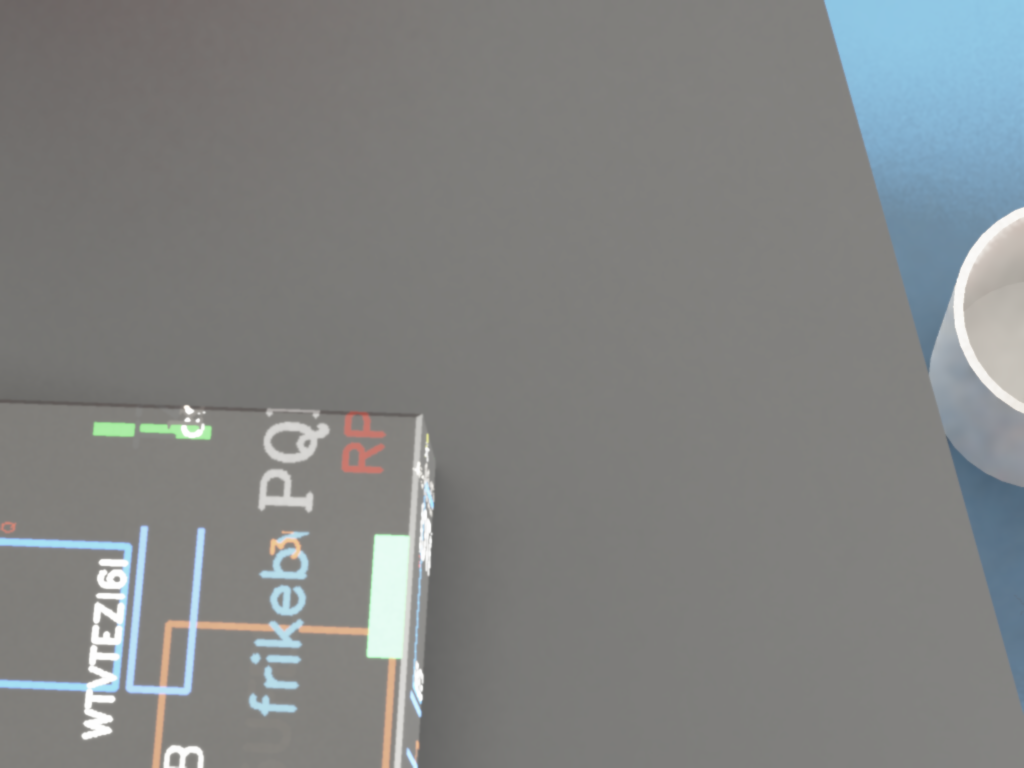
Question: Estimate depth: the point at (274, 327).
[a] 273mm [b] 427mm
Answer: b

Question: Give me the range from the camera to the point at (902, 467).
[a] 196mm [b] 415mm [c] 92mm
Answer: b

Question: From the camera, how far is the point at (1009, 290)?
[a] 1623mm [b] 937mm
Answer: b

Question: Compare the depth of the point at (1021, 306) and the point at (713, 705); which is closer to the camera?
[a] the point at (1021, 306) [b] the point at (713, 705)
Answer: b

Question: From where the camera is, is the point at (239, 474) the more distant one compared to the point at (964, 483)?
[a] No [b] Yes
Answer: a

